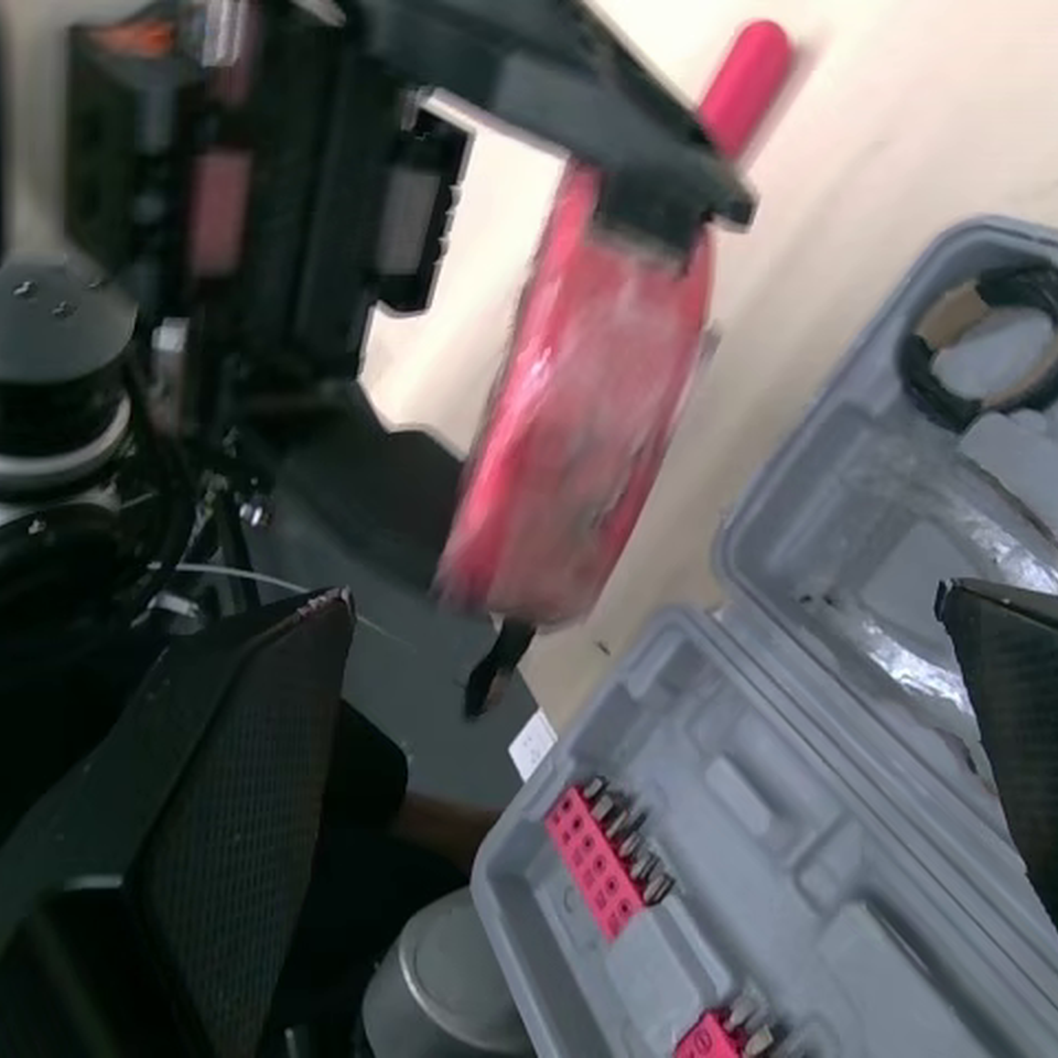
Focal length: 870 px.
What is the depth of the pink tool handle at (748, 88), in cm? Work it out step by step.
Actual span ~ 2.4 cm
Edges: (718, 71), (772, 101)
Span in the image = sqrt((772 - 718)**2 + (101 - 71)**2) = 62 px
Depth = focal length * actual span / span in the image = 870 * 2.4 / 62 = 33.7 cm
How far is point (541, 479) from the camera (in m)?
0.10
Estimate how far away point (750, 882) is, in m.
0.22
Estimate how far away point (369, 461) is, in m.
0.15
